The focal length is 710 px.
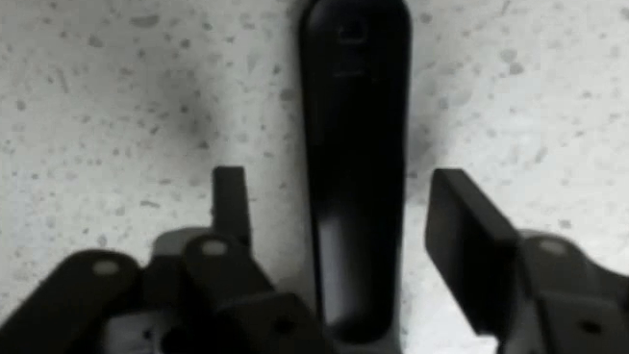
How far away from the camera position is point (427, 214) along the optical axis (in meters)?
0.18

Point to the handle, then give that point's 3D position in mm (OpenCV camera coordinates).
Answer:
[356, 141], at (9, -8, 157)

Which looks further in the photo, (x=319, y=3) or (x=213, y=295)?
(x=319, y=3)

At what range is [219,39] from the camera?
0.15 meters

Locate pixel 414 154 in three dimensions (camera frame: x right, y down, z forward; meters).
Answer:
(0.023, -0.006, 0.174)

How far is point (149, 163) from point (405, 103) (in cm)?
6.1

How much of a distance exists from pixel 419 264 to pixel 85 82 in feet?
0.32

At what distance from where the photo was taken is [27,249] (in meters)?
0.17

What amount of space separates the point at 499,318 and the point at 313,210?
4.6 centimetres

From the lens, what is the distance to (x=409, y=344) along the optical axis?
0.20m

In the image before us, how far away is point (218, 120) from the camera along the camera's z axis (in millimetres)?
163

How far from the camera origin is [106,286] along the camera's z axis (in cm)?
11.0

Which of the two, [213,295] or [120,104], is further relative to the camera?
[120,104]

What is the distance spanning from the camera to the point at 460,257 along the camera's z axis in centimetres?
15.5

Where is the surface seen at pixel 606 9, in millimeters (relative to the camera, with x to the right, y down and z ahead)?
(62, -37, 162)

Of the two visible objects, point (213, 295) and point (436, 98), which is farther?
point (436, 98)

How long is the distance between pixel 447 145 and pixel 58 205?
96 mm

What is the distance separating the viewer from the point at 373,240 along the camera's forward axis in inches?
6.51
